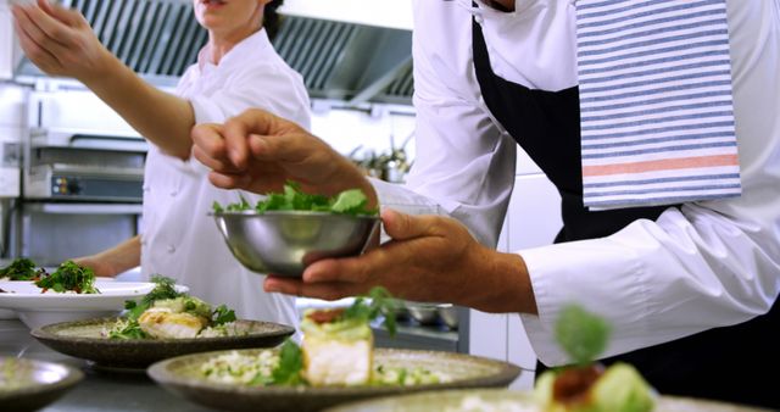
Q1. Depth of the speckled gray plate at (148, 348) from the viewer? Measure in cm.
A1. 157.2 centimeters.

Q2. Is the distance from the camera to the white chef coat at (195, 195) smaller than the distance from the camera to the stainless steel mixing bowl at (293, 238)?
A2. Nope.

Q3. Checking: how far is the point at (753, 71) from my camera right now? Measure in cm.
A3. 175.4 centimeters.

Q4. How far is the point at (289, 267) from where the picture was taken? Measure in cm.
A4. 142.0 centimeters.

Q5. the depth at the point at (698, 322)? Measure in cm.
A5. 174.9 centimeters.

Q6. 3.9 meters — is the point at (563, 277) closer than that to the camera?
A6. Yep.

